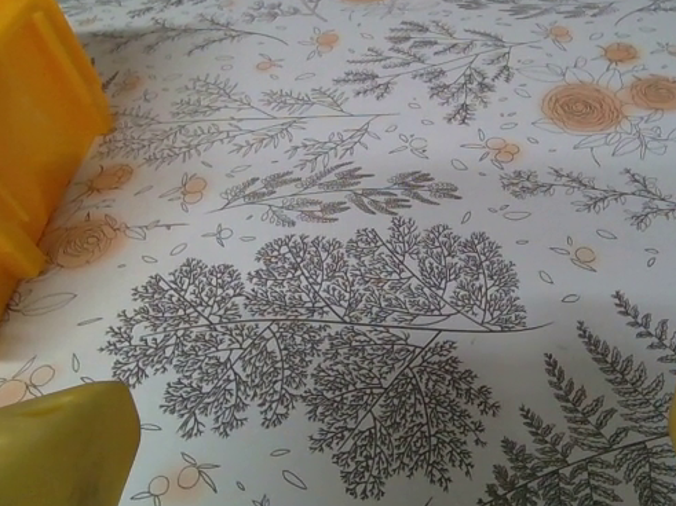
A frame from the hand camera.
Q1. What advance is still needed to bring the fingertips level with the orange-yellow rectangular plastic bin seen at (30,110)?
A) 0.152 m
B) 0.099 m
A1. A

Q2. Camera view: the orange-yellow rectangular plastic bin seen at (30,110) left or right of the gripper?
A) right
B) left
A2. B

